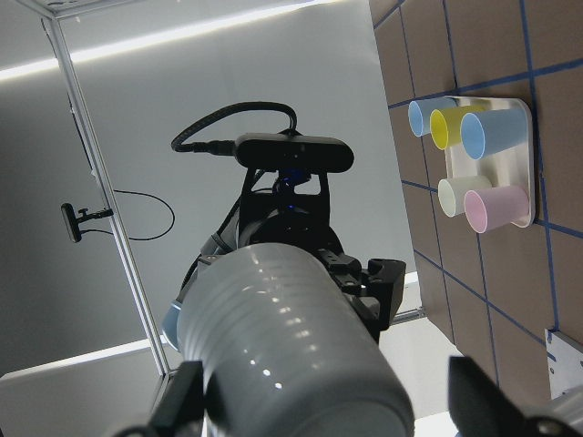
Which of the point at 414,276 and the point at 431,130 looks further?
the point at 414,276

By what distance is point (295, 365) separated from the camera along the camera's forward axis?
12.1cm

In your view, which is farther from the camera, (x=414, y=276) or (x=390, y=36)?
(x=414, y=276)

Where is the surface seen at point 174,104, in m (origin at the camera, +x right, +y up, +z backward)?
(-0.579, 0.558, -2.065)

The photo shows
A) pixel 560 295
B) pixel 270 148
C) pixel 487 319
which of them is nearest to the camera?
pixel 270 148

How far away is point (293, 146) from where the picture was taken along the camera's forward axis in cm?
30.5

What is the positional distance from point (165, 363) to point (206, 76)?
1323 mm

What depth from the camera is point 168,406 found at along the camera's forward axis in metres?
0.12

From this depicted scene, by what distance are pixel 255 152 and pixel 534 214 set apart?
0.58 m

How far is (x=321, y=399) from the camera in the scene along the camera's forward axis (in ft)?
0.38

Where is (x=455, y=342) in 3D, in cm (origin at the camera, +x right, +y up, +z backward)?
(47.3, -36.2, -123.3)

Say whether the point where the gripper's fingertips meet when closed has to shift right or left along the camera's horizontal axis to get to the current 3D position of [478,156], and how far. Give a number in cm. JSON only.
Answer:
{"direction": "right", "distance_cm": 28.7}

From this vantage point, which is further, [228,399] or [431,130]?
[431,130]

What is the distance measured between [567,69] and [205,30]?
5.865 feet

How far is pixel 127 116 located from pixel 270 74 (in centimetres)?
72.3

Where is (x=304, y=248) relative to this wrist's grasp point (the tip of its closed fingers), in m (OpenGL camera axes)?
(-0.004, 0.036, -0.138)

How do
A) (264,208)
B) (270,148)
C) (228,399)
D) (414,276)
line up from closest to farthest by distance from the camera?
(228,399)
(270,148)
(264,208)
(414,276)

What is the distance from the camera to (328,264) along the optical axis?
248 mm

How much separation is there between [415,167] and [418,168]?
22mm

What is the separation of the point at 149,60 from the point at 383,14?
4.184 feet

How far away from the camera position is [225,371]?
13.4cm

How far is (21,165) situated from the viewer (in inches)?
84.08

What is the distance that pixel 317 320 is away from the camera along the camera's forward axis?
0.457 feet

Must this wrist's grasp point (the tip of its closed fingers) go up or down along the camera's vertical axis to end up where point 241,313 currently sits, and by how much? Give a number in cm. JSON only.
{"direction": "up", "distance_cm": 2.5}

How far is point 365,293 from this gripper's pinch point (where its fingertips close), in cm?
8.0

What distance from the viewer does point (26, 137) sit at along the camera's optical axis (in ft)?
6.91

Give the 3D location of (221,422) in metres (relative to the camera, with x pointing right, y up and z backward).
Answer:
(-0.022, -0.062, -0.128)
